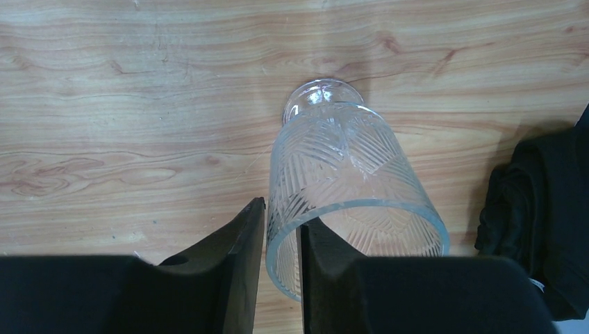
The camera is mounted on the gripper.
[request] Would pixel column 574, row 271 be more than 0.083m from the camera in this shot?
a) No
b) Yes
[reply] b)
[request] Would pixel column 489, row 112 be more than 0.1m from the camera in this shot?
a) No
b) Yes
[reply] b)
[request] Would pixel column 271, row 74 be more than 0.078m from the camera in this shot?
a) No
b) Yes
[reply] b)
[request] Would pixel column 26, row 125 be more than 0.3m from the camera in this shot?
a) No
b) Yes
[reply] a)
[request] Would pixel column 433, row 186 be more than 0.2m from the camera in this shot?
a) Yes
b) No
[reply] a)
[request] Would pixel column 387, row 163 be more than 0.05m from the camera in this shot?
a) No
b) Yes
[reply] b)
